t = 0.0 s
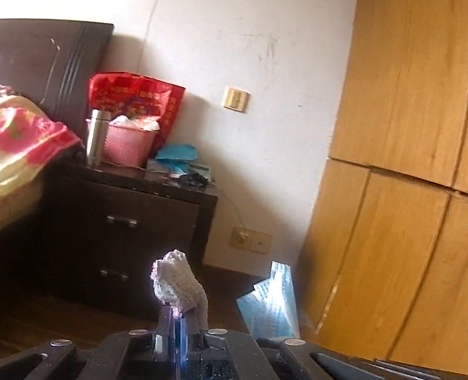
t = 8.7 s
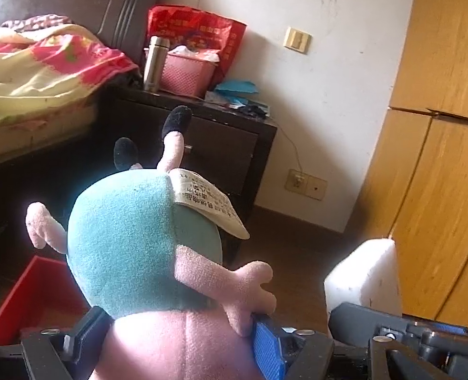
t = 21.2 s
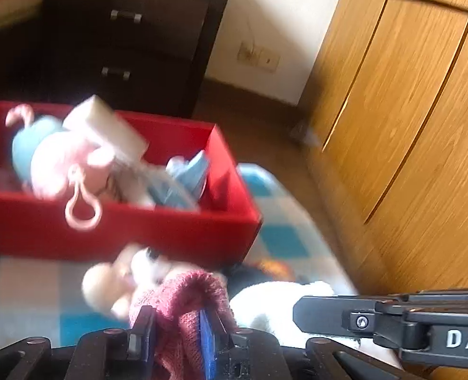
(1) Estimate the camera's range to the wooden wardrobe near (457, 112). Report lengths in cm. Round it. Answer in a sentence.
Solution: The distance from the camera to the wooden wardrobe near (457, 112) is 57 centimetres.
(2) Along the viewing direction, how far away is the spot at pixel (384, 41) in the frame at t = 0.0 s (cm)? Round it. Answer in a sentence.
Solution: The camera is separated from the spot at pixel (384, 41) in the frame at t = 0.0 s by 103 centimetres.
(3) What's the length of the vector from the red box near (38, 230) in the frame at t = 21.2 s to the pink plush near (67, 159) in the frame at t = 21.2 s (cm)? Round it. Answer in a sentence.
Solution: The distance separating the red box near (38, 230) in the frame at t = 21.2 s and the pink plush near (67, 159) in the frame at t = 21.2 s is roughly 6 centimetres.
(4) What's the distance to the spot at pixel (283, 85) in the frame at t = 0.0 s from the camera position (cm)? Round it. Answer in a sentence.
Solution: Looking through the camera, the spot at pixel (283, 85) in the frame at t = 0.0 s is about 137 centimetres away.
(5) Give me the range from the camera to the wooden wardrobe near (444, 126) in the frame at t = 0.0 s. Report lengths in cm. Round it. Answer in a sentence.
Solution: The distance between the camera and the wooden wardrobe near (444, 126) in the frame at t = 0.0 s comes out to 69 centimetres.
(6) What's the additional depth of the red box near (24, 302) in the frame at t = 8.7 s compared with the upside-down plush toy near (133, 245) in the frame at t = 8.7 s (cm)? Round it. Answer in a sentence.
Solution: The extra depth of the red box near (24, 302) in the frame at t = 8.7 s over the upside-down plush toy near (133, 245) in the frame at t = 8.7 s is 19 centimetres.
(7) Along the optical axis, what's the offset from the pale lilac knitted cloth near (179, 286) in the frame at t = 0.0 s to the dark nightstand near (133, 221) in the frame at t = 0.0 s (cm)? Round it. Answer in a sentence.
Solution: Seen from the camera, the dark nightstand near (133, 221) in the frame at t = 0.0 s lies further off than the pale lilac knitted cloth near (179, 286) in the frame at t = 0.0 s by about 89 centimetres.
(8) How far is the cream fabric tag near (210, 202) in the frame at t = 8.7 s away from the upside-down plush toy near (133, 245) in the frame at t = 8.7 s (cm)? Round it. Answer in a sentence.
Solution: The distance from the cream fabric tag near (210, 202) in the frame at t = 8.7 s to the upside-down plush toy near (133, 245) in the frame at t = 8.7 s is 4 centimetres.
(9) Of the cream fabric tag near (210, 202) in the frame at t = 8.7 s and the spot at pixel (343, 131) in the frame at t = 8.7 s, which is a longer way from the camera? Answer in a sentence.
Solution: Of the two, the cream fabric tag near (210, 202) in the frame at t = 8.7 s and the spot at pixel (343, 131) in the frame at t = 8.7 s, the farther is the spot at pixel (343, 131) in the frame at t = 8.7 s.
